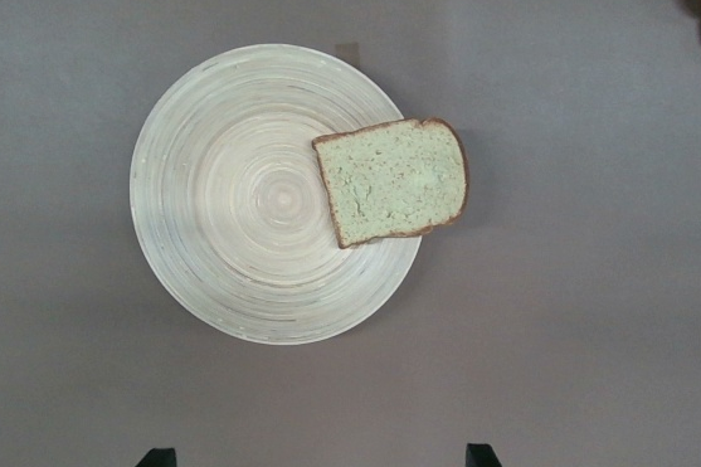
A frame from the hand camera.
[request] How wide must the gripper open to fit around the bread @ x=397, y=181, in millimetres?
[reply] 140 millimetres
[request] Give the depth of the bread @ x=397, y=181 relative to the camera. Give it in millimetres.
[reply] 470 millimetres
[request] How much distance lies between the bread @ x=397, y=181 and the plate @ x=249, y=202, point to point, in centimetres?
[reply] 16.4 centimetres
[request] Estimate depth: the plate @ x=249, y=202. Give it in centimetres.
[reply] 52.5 centimetres
